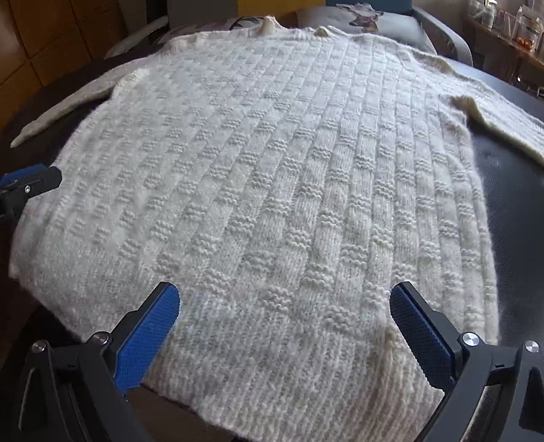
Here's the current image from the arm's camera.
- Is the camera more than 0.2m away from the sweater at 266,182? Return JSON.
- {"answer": false}
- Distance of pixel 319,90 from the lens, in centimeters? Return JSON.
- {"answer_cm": 23.2}
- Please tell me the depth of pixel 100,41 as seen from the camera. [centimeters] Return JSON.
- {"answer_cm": 98.6}
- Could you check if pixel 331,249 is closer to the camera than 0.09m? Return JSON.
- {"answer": false}
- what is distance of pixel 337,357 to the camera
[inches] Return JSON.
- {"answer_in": 4.2}
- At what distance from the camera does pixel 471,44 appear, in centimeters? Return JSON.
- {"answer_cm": 75.7}
